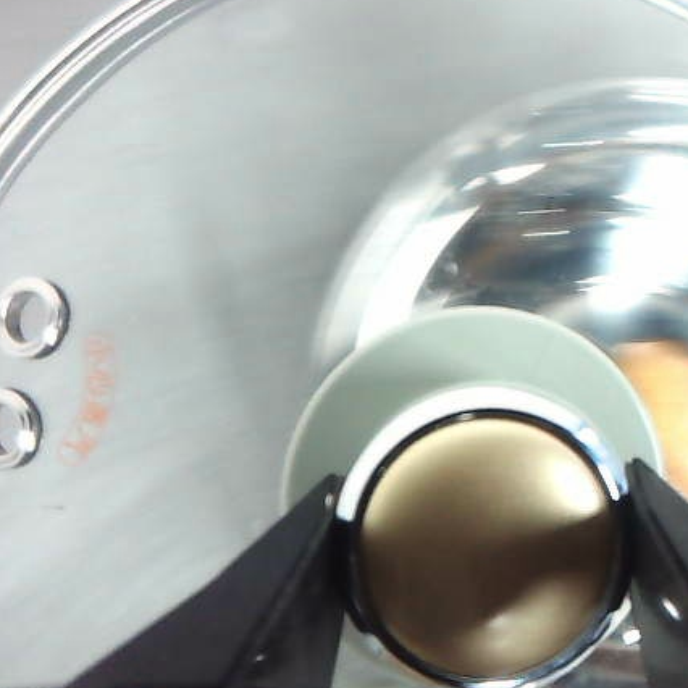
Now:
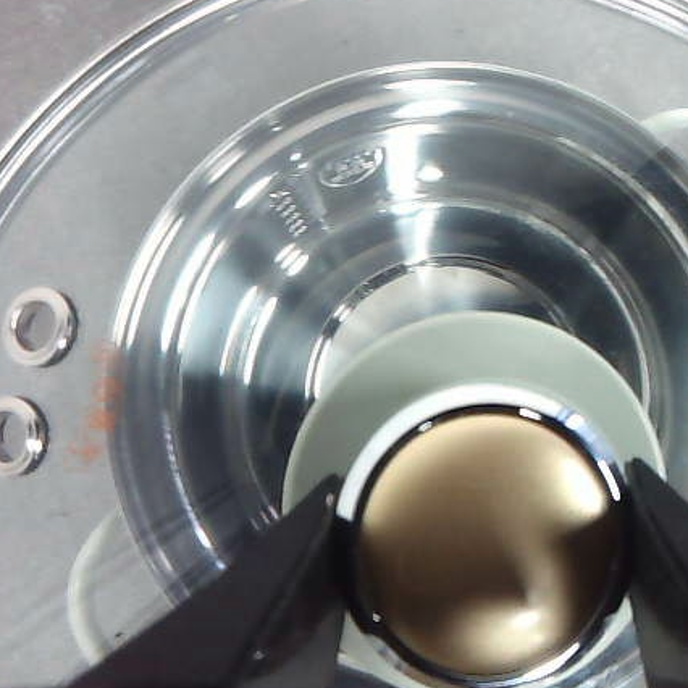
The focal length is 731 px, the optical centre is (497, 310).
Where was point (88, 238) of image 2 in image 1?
[289, 204]
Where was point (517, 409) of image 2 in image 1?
moved
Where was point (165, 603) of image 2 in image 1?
hidden
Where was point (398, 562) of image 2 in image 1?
moved
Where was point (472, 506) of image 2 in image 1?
moved
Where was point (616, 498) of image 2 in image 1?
on the gripper
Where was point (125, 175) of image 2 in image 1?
[333, 147]
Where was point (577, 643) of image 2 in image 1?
moved
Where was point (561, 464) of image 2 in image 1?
moved
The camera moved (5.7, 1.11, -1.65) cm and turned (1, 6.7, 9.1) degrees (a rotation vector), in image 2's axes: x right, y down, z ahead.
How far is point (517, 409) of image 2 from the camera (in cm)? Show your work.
In image 1: it moved, so can't triangulate
Depth by eye ≈ 11.2 cm
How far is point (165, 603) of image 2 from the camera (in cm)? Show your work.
In image 1: hidden, so can't triangulate
Depth by eye ≈ 23.7 cm
